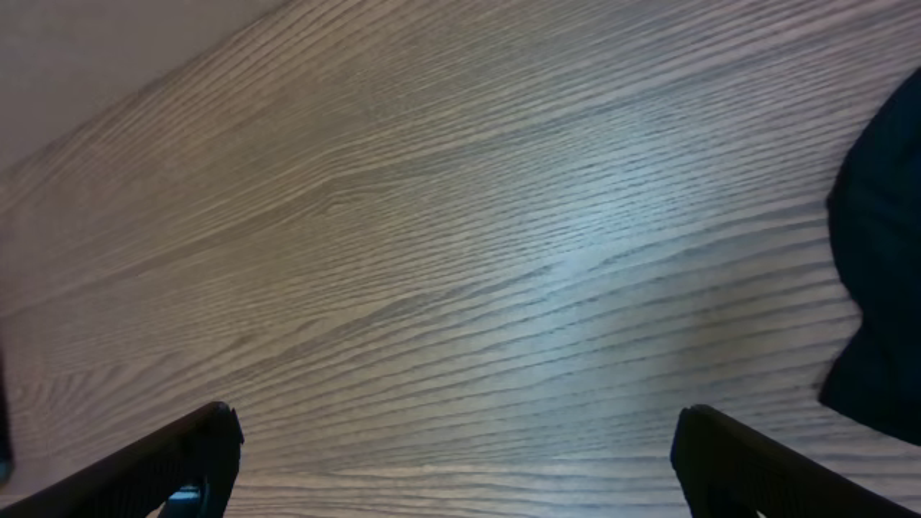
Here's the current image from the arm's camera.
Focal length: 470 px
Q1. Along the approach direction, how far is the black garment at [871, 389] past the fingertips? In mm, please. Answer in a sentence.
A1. The forward distance from the fingertips along the approach axis to the black garment at [871, 389] is 111 millimetres.

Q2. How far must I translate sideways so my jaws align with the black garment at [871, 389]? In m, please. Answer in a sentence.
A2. The left/right gap between the gripper fingers and the black garment at [871, 389] measures 0.206 metres to the right.

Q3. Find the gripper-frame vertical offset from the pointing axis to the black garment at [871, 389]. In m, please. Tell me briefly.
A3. Move 0.084 metres down.

